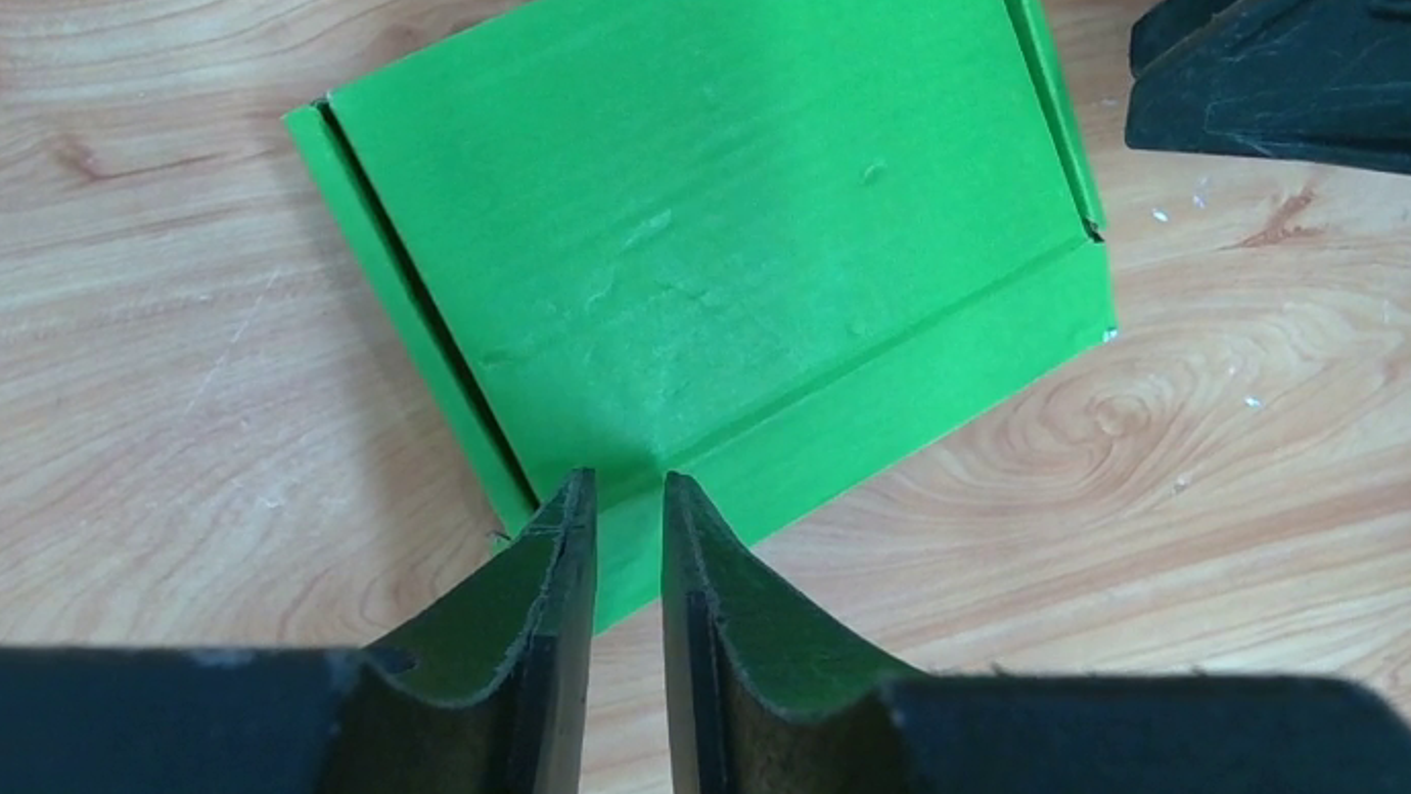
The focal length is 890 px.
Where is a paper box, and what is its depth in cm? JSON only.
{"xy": [714, 195], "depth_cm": 15.2}
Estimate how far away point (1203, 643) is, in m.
0.22
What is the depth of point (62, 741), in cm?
3.1
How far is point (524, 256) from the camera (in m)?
0.15
